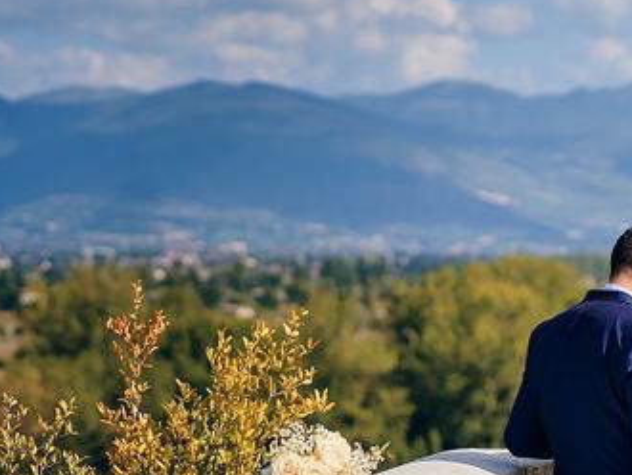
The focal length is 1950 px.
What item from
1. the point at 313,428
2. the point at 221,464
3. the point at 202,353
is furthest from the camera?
the point at 202,353

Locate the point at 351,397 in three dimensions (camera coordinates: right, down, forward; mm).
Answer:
(1378, 6246, 76232)

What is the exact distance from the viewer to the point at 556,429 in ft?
17.9

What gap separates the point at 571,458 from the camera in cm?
543

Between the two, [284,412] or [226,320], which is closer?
[284,412]

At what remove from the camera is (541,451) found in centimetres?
566

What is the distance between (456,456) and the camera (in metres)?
5.96

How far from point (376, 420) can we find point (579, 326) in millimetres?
71999

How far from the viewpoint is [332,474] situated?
4.69m

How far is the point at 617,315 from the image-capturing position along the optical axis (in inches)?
211

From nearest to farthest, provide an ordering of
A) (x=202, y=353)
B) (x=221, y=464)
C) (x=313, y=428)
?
(x=313, y=428) → (x=221, y=464) → (x=202, y=353)

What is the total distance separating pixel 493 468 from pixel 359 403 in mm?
71195

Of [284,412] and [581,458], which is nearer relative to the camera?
[581,458]

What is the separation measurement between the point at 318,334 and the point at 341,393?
371 cm

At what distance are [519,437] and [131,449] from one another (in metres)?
1.41

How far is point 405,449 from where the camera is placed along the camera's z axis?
7685cm

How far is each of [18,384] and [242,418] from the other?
69.8 metres

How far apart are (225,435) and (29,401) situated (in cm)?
6616

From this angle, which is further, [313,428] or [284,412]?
[284,412]

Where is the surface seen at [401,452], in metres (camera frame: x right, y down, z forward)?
(3.26, 8.26, 74.68)

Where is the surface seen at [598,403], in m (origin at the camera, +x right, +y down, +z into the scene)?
(0.78, 0.46, 5.34)

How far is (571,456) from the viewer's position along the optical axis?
17.8 ft

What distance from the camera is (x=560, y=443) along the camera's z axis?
547 centimetres
